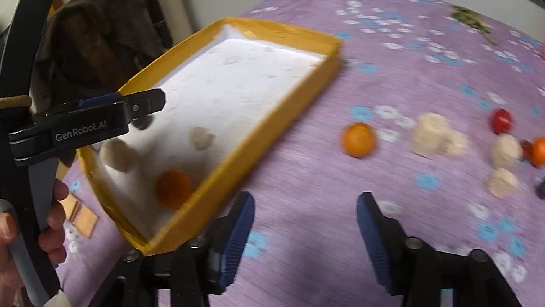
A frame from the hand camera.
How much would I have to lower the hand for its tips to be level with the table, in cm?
about 5.6 centimetres
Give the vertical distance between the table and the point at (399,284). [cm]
about 9.7 centimetres
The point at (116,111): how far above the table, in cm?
about 11.9 centimetres
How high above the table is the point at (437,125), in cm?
about 3.0 centimetres
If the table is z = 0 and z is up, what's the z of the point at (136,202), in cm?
about 0.0 centimetres
